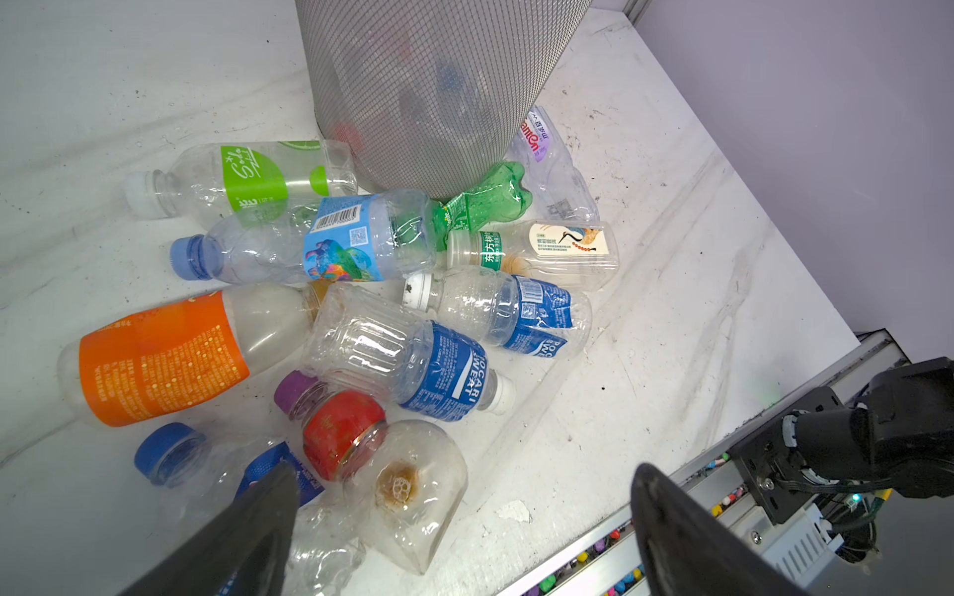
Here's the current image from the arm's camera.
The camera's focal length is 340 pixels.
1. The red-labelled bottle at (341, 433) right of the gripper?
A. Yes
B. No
B
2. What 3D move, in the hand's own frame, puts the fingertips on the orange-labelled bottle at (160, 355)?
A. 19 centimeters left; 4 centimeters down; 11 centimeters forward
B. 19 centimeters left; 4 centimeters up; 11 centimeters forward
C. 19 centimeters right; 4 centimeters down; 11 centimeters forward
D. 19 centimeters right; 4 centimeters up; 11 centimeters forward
A
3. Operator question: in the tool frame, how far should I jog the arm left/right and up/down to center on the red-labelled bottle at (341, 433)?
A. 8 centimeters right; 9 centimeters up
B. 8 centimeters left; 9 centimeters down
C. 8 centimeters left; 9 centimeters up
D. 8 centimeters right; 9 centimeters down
B
